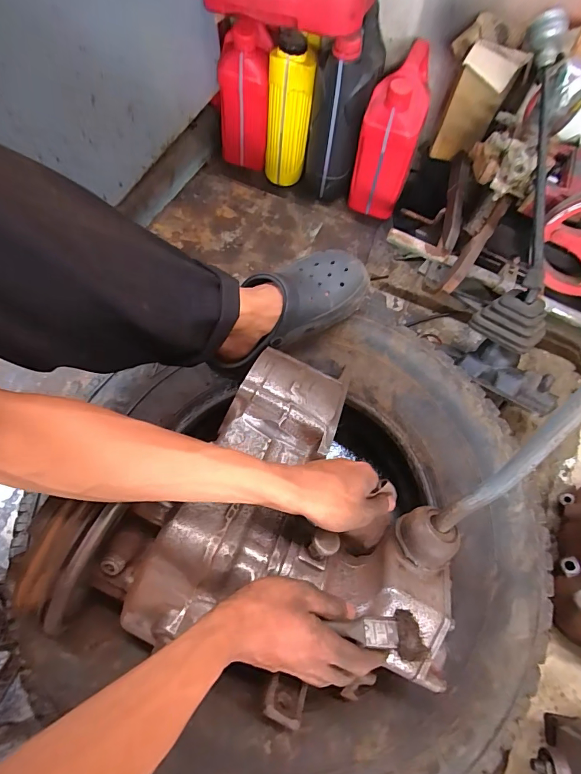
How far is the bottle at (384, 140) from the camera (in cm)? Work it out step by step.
Opposite edges: (419, 39), (364, 215)
Actual size: about 40.7 cm
Size in pixels = sqrt((419 - 364)^2 + (215 - 39)^2) = 184 px
Focal length: about 390 px
Depth = focal length * actual size / size in pixels = 390 * 40.7 / 184 = 86.3 cm
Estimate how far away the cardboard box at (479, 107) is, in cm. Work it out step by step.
Opposite edges: (503, 46), (435, 159)
Actual size: about 26.0 cm
Size in pixels = sqrt((503 - 435)^2 + (159 - 46)^2) = 132 px
Depth = focal length * actual size / size in pixels = 390 * 26.0 / 132 = 76.8 cm
